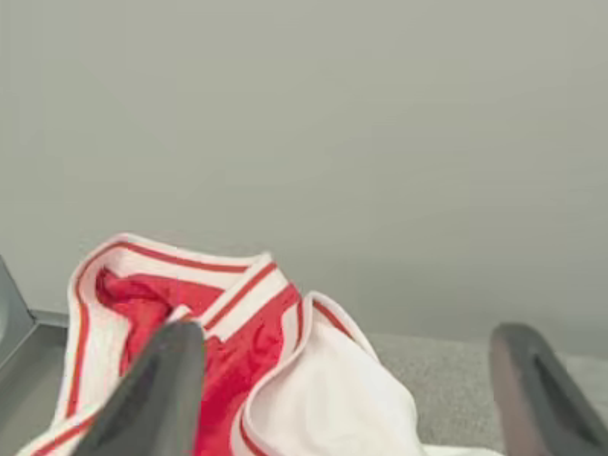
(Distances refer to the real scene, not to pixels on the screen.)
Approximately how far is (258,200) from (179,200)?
0.077 meters

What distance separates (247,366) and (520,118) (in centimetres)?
30.4

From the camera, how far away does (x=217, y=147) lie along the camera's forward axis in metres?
0.603

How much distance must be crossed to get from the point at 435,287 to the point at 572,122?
0.184m

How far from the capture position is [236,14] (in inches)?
20.78

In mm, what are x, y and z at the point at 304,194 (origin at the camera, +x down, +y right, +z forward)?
(-26, 1, 598)

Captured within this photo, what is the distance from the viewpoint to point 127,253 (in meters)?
0.357

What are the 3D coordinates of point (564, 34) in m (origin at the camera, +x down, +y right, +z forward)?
(-0.117, 0.158, 0.449)

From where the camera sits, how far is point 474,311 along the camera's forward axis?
602mm

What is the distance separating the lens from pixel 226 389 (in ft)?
0.852

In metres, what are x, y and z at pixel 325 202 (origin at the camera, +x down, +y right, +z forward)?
(-0.020, 0.018, 0.593)

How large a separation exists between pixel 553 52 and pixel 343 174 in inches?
7.16

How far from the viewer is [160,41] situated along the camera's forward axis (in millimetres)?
564

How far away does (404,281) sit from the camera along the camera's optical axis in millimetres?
610

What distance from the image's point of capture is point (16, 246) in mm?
784

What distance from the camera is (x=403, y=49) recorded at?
49.5 centimetres

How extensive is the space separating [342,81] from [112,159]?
9.22 inches

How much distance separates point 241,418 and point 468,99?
0.322m
